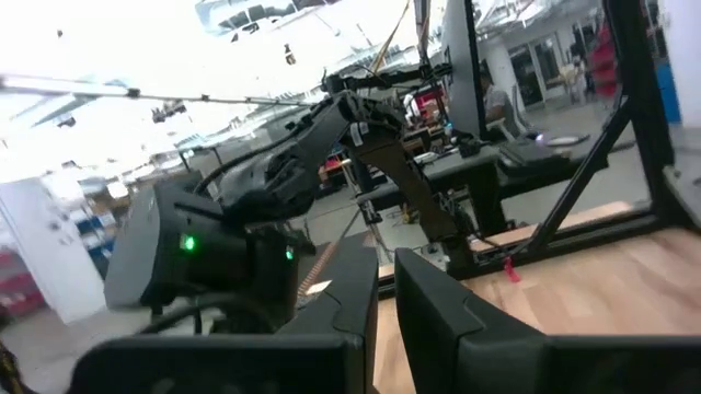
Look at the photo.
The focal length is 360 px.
Looking at this photo, what's the depth of the spot at pixel (369, 285) (cm)? Roughly is fine. Just the number.
Answer:
8
Range to the spot at pixel (588, 21) (cm)? Roughly is fine. Just the number.
Answer:
410
In this picture, how far from the camera is the spot at pixel (495, 291) (cm)? Roughly is fine. Just the number.
Answer:
61
Looking at this photo, what's the depth of the spot at pixel (669, 257) (cm)? Roughly is fine. Just the number.
Answer:
52
For my depth test, please say which of the spot at pixel (658, 172) and the spot at pixel (509, 25) is the farther object.
Answer:
spot at pixel (509, 25)
Checking: how far is the spot at pixel (424, 363) from my camera right now (cm)? Roughly is fine. Just the number.
Answer:
7
In the actual world, the spot at pixel (509, 25) is how far from the spot at pixel (658, 172) (cm)? Roughly is fine. Just the number.
Answer:
442
